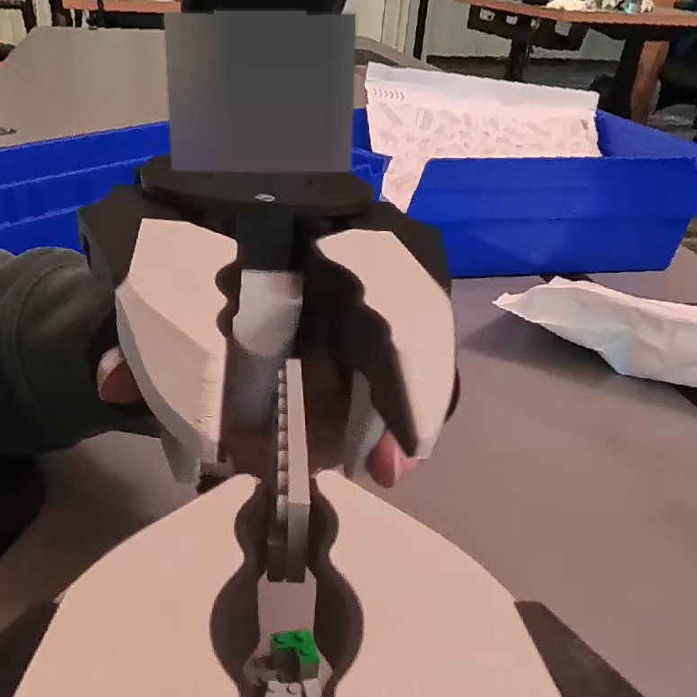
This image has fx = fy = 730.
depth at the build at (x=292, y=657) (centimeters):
26.9
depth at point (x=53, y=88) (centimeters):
107.7
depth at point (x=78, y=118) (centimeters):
91.7
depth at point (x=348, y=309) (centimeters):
19.5
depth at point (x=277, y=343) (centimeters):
22.8
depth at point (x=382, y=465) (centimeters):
19.8
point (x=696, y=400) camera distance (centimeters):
51.9
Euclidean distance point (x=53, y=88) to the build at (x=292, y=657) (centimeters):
100.5
